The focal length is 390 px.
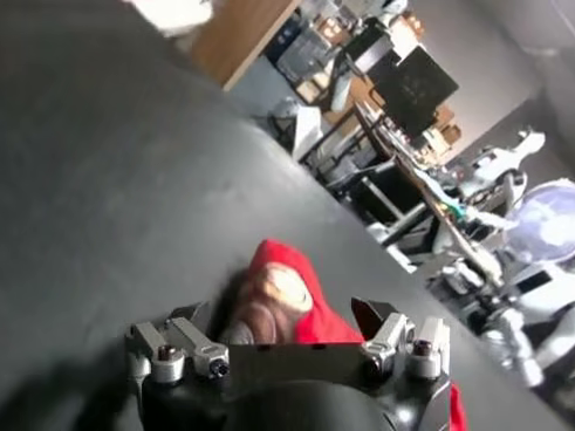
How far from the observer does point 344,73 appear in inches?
139.27

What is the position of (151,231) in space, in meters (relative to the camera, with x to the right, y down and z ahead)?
(-0.087, 0.010, 0.242)

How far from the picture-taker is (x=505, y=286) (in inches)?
78.10

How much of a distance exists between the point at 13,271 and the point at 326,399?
138 mm

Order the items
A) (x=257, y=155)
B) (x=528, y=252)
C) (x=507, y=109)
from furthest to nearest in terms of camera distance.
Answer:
1. (x=507, y=109)
2. (x=528, y=252)
3. (x=257, y=155)

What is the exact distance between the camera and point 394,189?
4012mm

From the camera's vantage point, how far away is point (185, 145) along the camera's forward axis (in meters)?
0.35

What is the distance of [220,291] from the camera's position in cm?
25.7

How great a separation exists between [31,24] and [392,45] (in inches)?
116.14

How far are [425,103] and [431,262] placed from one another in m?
0.85

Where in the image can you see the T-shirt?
(326, 326)

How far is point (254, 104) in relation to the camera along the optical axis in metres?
3.72

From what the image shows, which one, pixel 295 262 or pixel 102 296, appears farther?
pixel 295 262

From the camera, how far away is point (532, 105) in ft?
21.28

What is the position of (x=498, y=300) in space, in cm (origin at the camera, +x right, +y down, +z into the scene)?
(88.5, 35.8, 165.9)

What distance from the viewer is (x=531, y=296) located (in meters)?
1.90

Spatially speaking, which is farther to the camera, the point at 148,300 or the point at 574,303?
the point at 574,303

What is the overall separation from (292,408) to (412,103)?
86.09 inches
